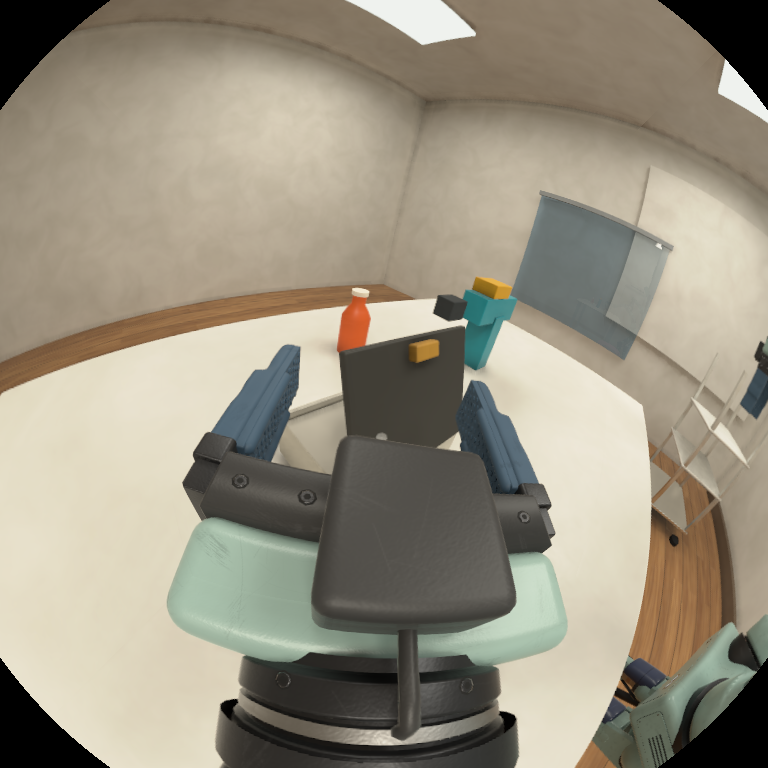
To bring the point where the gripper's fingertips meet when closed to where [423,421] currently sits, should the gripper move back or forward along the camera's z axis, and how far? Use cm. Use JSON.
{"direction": "forward", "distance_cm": 9.7}

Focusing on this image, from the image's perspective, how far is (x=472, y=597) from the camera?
0.103 ft

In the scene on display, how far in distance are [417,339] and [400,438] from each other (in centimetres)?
8.3

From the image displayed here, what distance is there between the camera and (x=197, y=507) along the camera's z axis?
7.1 cm

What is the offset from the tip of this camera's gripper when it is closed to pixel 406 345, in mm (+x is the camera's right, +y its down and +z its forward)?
(18, -29, 59)

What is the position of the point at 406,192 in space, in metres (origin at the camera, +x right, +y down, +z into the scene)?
(0.338, -2.878, 3.594)

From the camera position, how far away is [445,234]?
3405 mm

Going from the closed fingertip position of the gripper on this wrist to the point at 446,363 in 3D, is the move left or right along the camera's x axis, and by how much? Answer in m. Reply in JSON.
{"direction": "right", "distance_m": 0.059}

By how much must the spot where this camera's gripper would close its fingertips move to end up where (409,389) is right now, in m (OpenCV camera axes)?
(0.021, 0.005, 0.073)

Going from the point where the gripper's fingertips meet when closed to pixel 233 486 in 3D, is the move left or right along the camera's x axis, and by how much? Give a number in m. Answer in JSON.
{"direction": "left", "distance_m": 0.037}

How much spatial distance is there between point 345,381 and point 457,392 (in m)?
0.147

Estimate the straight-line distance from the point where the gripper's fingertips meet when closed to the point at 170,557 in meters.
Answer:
0.254

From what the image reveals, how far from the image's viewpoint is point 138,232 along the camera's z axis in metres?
1.698

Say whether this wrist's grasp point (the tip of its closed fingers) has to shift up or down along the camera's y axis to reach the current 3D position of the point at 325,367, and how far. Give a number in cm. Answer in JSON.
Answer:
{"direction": "up", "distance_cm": 2.9}

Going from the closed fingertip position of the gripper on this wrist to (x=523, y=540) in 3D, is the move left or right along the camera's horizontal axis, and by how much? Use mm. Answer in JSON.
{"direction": "right", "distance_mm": 39}

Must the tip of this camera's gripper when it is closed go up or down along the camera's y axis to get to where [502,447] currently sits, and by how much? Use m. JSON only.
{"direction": "down", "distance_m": 0.027}

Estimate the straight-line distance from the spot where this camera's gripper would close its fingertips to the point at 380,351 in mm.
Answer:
46

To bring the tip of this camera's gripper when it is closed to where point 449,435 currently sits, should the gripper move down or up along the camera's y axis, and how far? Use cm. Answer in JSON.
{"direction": "down", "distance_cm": 5.6}

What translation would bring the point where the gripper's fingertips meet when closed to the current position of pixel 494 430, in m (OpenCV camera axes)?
(0.050, 0.021, -0.039)

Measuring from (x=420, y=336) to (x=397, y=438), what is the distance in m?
0.086
